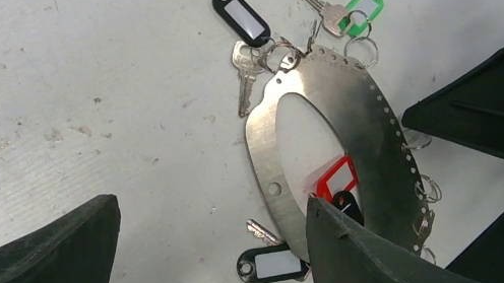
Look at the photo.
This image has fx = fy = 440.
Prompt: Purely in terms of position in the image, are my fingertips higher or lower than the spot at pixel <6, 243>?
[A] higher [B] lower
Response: [A] higher

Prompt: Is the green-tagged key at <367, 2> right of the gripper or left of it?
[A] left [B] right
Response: [B] right

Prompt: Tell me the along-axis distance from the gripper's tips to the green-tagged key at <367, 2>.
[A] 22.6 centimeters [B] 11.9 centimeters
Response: [A] 22.6 centimeters

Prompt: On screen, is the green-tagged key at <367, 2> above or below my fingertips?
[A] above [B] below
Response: [A] above

